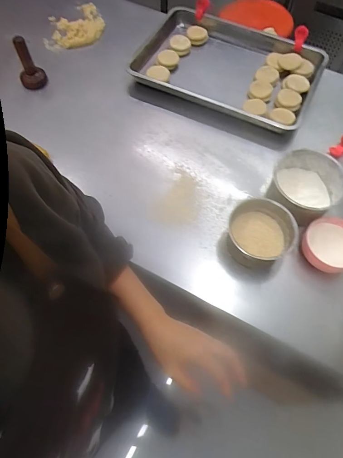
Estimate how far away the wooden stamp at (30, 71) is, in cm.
86.6
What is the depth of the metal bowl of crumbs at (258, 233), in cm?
67.3
